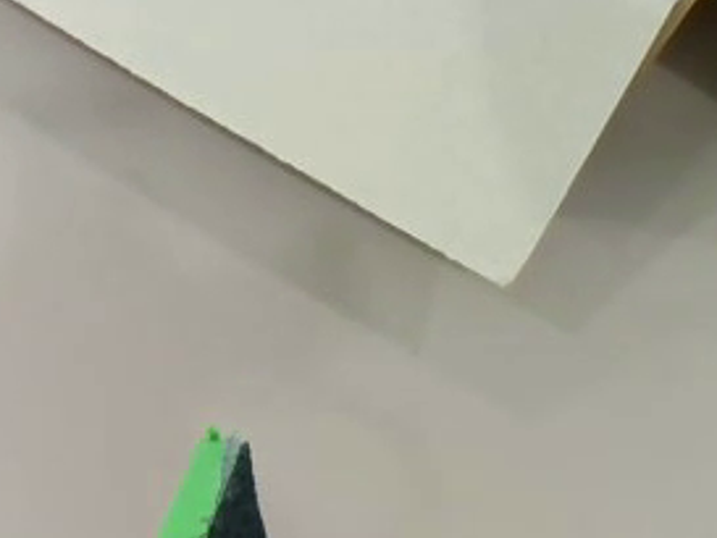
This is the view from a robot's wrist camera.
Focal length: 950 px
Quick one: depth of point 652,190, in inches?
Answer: 16.0 inches
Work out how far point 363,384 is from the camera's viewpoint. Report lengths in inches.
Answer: 15.9 inches
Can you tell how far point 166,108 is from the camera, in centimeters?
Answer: 42.3 centimeters
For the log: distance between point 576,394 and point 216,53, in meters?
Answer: 0.206 meters
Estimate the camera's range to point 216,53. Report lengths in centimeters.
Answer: 36.2 centimeters
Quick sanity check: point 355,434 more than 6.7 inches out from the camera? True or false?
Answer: true
